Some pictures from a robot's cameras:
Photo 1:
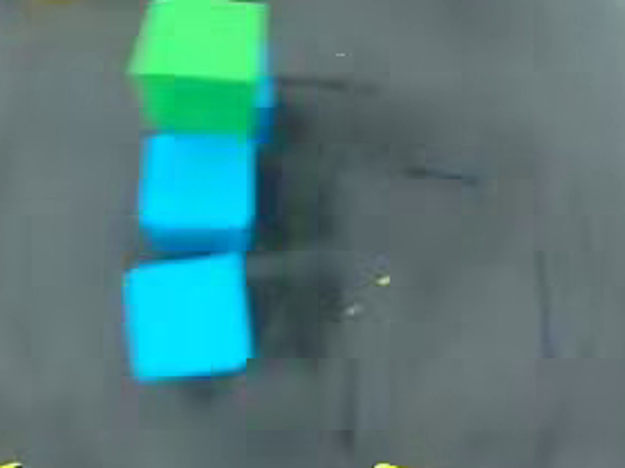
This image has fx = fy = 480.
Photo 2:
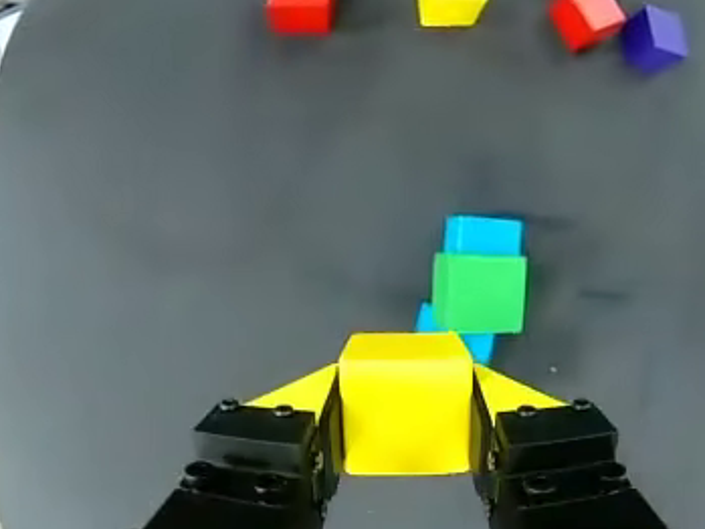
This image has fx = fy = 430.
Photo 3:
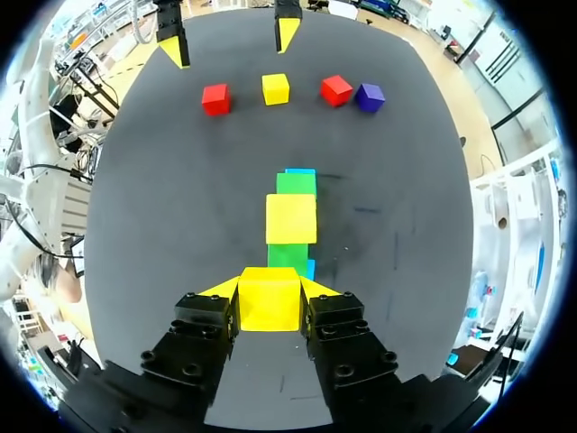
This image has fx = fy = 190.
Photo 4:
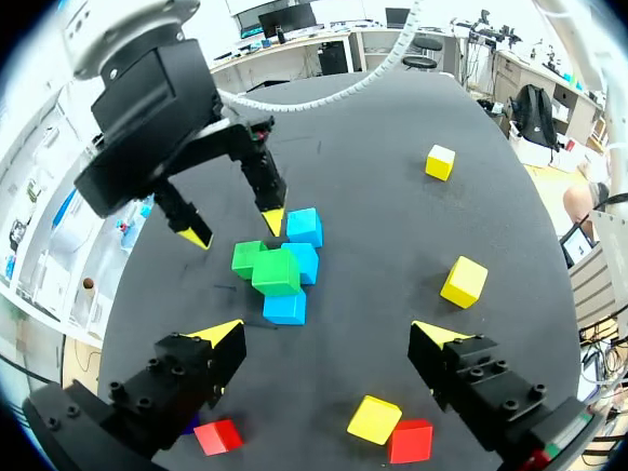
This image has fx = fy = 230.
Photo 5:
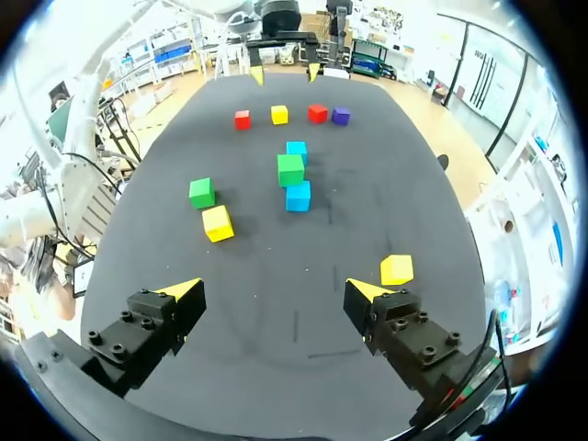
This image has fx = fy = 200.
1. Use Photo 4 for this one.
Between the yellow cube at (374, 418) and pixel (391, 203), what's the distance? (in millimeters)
Around 218 mm, point to point.
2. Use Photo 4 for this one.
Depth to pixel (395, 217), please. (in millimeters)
The camera is 239 mm from pixel (395, 217).
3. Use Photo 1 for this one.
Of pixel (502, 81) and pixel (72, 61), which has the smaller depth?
Pixel (72, 61) is closer.
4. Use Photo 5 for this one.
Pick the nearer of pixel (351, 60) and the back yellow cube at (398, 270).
The back yellow cube at (398, 270), it seems.
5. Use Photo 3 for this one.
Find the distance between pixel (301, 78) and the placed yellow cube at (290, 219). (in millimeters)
Somewhere around 240 mm.
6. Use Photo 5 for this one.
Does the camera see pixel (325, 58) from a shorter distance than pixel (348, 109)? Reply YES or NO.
NO
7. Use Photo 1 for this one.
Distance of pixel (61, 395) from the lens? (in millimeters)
About 131 mm from the camera.
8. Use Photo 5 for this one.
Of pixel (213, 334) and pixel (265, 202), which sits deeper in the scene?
I think pixel (265, 202).
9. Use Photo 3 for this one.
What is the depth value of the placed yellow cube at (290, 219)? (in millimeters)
I'd estimate 114 mm.
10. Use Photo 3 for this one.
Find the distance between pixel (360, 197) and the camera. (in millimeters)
The camera is 209 mm from pixel (360, 197).
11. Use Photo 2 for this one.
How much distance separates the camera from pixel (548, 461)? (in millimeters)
Somewhere near 63 mm.
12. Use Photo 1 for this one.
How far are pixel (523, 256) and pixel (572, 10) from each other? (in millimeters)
Around 196 mm, point to point.
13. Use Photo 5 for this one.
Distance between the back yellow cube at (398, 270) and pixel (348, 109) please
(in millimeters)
My estimate is 415 mm.
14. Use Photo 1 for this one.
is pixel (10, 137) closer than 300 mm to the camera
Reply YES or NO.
YES
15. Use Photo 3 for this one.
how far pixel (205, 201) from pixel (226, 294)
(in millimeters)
It's about 148 mm.
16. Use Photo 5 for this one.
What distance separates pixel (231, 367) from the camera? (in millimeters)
I'd say 157 mm.
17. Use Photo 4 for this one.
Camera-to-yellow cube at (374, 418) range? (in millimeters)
Close to 117 mm.
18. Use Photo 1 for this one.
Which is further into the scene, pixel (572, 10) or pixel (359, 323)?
Pixel (572, 10) sits farther back.
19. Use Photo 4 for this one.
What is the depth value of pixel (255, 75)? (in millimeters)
2550 mm, roughly.
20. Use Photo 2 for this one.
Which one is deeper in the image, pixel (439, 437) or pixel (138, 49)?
Pixel (138, 49) is the farther one.
